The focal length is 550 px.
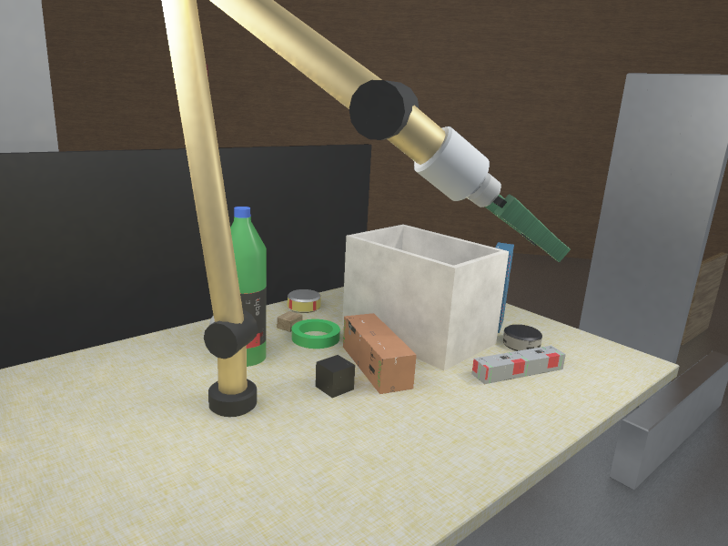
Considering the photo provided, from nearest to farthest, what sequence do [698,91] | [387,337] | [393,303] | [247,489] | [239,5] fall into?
[239,5] → [247,489] → [387,337] → [393,303] → [698,91]

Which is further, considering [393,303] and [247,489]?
[393,303]

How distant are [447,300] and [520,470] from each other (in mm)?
358

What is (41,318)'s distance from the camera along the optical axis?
129.0cm

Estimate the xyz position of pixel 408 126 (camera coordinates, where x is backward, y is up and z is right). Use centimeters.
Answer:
(-60.6, 16.0, 4.8)

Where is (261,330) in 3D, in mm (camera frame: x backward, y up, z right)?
(-1098, -115, -203)

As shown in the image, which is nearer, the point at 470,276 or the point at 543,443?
the point at 543,443

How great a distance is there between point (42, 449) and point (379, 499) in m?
0.506

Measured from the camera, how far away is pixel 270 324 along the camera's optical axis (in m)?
1.302

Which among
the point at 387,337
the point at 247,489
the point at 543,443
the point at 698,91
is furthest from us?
the point at 698,91

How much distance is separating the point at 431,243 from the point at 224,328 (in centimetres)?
60.9

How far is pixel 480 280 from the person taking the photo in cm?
113.9

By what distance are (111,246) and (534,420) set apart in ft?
3.435

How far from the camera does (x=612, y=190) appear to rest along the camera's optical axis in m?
2.238

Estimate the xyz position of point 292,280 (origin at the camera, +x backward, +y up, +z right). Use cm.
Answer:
(-176.0, -2.5, -22.8)

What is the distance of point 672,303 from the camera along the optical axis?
7.025 feet

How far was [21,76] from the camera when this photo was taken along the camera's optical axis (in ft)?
5.904

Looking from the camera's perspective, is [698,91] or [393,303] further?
[698,91]

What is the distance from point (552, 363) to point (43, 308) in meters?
1.151

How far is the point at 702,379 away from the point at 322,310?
1.568 meters

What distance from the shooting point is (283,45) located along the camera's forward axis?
656 mm

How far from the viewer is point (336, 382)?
0.999 meters

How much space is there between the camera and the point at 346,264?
127.2 cm
